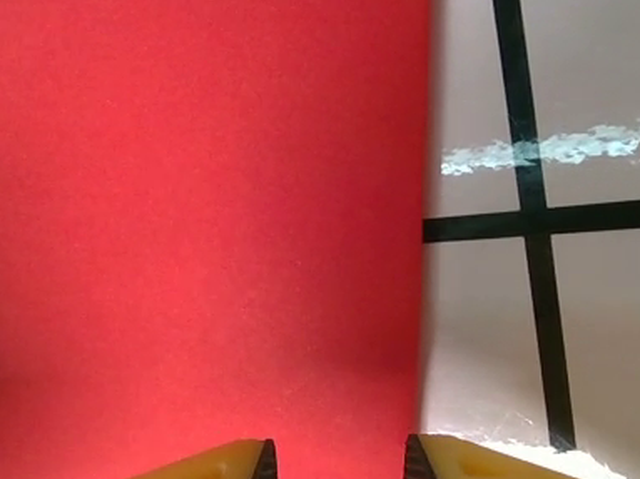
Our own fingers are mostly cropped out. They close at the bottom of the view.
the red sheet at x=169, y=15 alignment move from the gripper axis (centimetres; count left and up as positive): (+3.0, +5.4)
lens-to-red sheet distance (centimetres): 11.8
